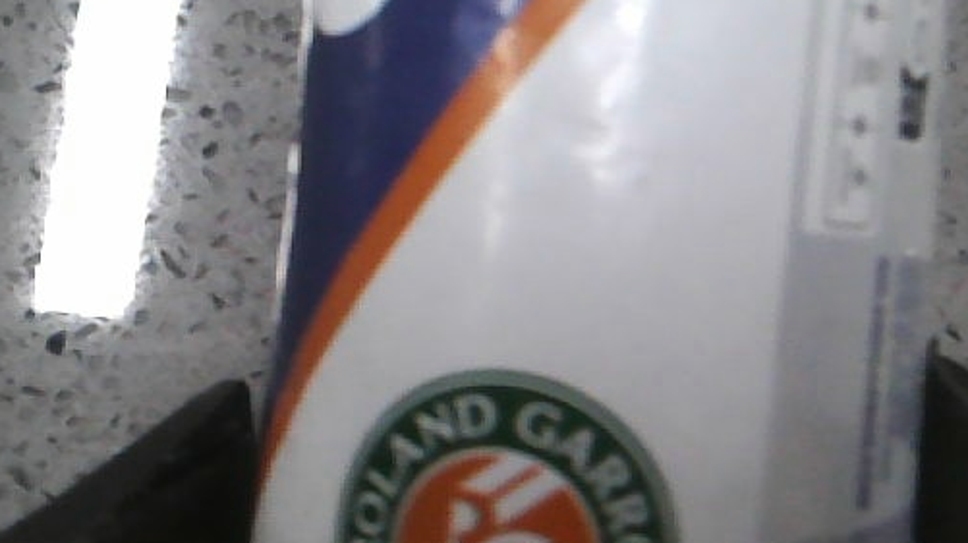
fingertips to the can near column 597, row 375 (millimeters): 51
